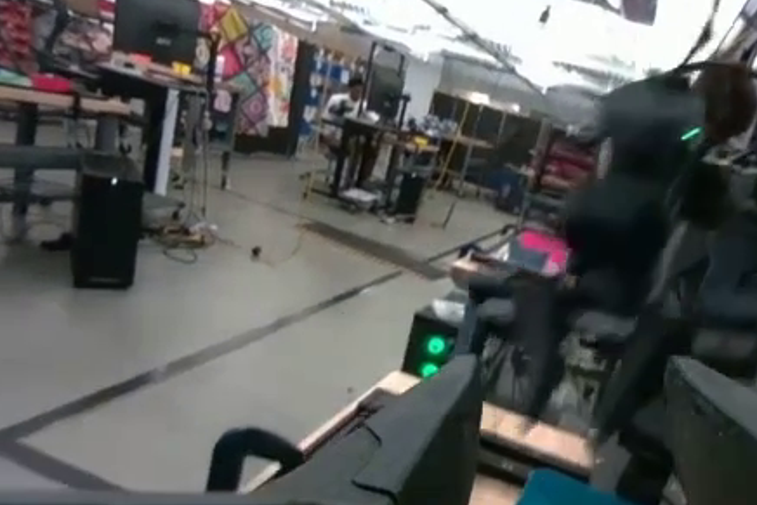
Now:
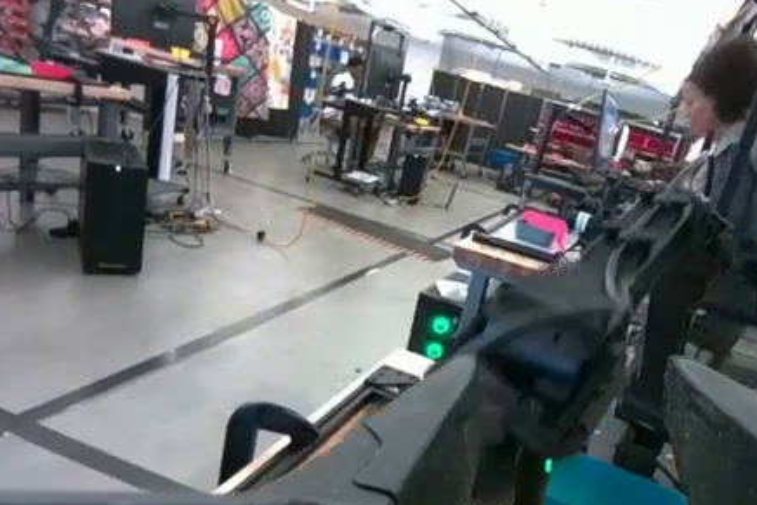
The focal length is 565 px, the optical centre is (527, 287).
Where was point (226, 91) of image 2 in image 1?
[226, 107]
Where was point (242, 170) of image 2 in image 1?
[239, 186]
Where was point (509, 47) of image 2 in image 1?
[508, 70]
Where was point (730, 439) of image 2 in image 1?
on the gripper
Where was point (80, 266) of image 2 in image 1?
[72, 279]
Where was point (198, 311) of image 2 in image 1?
[190, 327]
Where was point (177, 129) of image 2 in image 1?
[176, 144]
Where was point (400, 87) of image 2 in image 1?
[399, 107]
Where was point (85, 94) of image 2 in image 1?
[84, 107]
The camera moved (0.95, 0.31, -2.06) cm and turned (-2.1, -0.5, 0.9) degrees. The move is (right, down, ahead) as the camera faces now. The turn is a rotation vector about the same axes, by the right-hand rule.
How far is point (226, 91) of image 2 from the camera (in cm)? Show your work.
Same point in image 1: (226, 107)
Lens distortion: small
Corrected for the turn = (226, 107) rotated by (2.1, 0.5, -0.9) degrees = (226, 90)
Shift in y = 90 - 91 = -1 px, too small to triangulate
Depth by eye ≈ 525.4 cm
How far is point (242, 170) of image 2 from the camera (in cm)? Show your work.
Same point in image 1: (239, 186)
Lens distortion: small
Corrected for the turn = (239, 186) rotated by (2.1, 0.5, -0.9) degrees = (241, 170)
Shift in x = 241 - 242 = -1 px, too small to triangulate
Depth by eye ≈ 542.4 cm
